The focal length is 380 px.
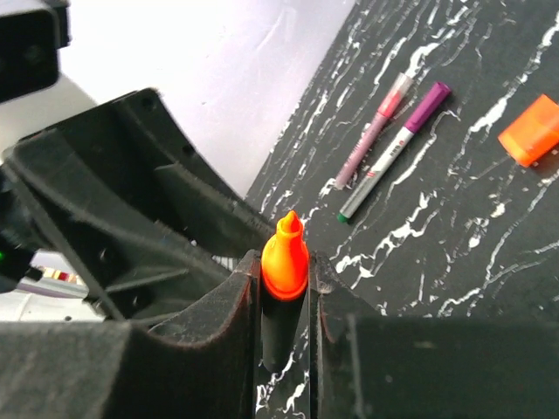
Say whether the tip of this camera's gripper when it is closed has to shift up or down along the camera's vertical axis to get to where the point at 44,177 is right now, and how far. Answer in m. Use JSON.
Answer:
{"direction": "up", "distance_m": 0.032}

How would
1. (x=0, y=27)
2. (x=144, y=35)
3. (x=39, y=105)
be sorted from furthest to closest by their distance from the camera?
1. (x=144, y=35)
2. (x=39, y=105)
3. (x=0, y=27)

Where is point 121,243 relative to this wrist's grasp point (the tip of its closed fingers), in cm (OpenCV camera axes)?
(-7.6, -0.3, 3.2)

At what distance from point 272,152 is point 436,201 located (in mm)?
405

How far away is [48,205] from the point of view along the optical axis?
0.17 metres

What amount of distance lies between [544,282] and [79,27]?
25.04 inches

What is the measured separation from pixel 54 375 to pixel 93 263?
168 mm

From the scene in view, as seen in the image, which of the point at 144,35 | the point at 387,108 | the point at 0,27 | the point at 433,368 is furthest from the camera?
the point at 144,35

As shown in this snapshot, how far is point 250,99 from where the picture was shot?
25.09 inches

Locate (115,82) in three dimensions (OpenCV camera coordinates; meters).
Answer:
(-0.251, -0.196, 0.603)

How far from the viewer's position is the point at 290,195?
1.609ft

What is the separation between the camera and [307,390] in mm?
302

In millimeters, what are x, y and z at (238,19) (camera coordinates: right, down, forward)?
(-61, -284, 572)

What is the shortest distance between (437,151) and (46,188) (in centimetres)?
23.7

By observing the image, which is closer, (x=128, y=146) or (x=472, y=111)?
(x=128, y=146)

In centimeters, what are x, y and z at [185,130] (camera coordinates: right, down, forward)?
(-15.7, -13.3, 65.4)

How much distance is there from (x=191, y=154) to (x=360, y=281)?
0.16m

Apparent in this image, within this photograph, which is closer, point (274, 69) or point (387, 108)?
point (387, 108)

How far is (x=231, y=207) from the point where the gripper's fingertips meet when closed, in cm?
5.5

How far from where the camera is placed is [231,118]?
0.65 metres

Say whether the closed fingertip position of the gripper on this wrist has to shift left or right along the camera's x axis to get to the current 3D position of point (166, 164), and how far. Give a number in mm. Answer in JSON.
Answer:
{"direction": "left", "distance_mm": 62}

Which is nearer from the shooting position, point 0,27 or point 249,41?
point 0,27

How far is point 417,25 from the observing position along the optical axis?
1.170 ft

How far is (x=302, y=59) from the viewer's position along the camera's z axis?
23.91 inches

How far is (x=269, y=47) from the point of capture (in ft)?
1.96

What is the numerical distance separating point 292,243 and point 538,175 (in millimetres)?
152

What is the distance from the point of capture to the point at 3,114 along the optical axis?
0.18 m
